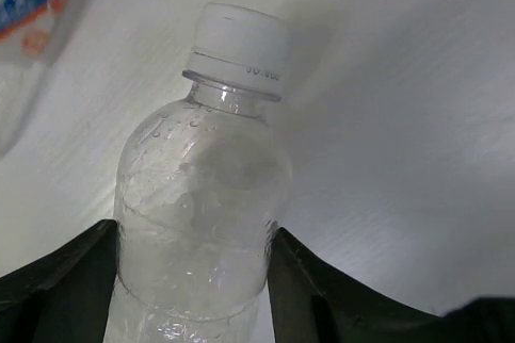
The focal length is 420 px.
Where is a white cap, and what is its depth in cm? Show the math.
Pixel: (242, 44)
Endpoints: (232, 85), (251, 11)
Size in the image = √((251 − 232)² + (85 − 11)²) = 76 px
Physical size ≈ 2.1 cm
Distance from the camera = focal length × physical size ÷ size in the image = 420 × 2.1 ÷ 76 = 11.6 cm
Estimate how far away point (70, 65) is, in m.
0.223
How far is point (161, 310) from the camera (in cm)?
13.8
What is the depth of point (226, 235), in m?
0.126
